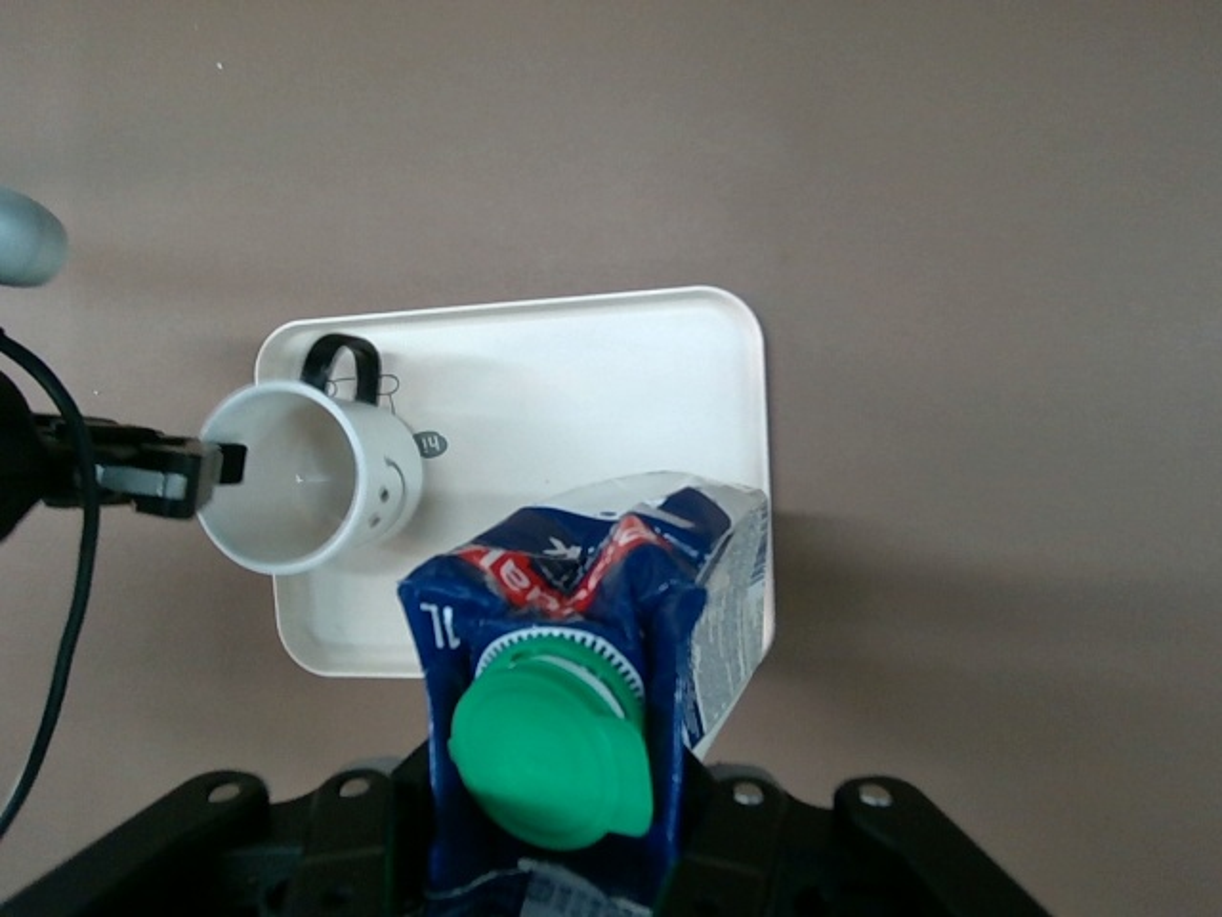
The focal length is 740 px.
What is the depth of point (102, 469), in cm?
30.1
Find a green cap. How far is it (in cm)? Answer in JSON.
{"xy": [548, 753], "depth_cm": 11.4}
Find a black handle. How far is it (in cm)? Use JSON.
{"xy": [367, 383], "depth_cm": 43.5}
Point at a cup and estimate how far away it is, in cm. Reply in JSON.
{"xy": [333, 472], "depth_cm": 44.5}
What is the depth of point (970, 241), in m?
0.39
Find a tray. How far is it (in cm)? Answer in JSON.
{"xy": [537, 400], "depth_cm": 43.3}
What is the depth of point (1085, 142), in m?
0.38
